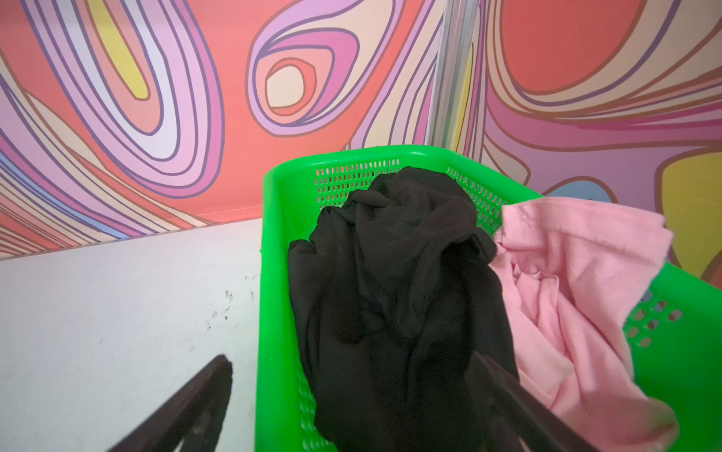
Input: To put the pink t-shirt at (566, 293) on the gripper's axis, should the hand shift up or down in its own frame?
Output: down
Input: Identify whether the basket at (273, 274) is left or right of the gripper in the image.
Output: left
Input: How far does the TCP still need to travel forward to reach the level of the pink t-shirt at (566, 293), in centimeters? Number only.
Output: 9.7
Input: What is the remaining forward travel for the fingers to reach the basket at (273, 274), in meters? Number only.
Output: 0.075
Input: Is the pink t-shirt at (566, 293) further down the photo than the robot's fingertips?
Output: no
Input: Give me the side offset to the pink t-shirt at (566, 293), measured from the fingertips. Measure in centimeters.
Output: 18.2 to the right
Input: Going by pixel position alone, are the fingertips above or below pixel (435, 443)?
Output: above
